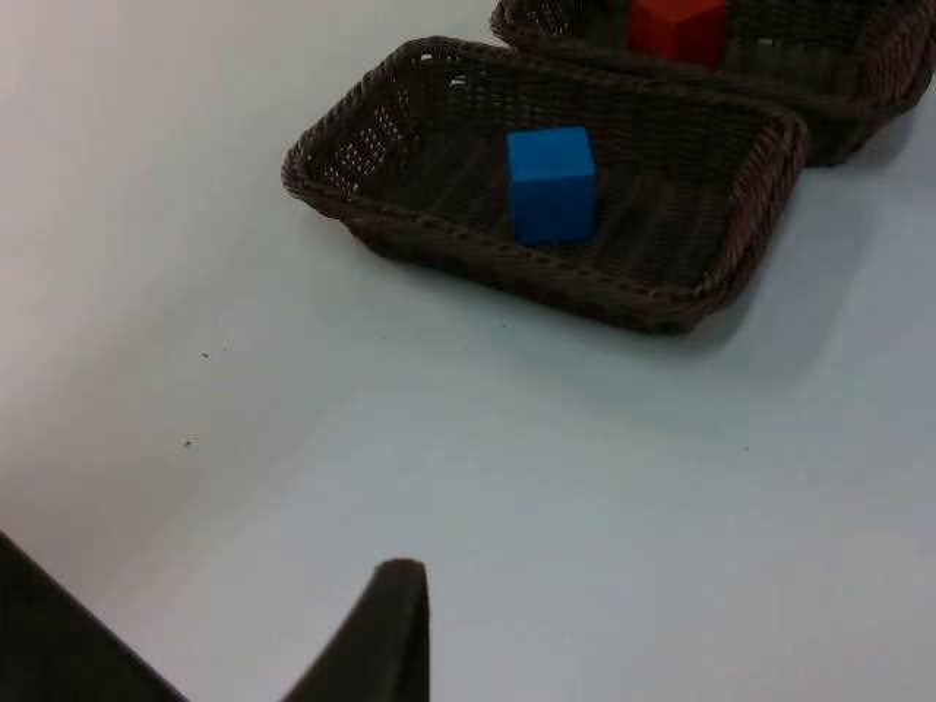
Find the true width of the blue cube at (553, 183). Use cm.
5.1
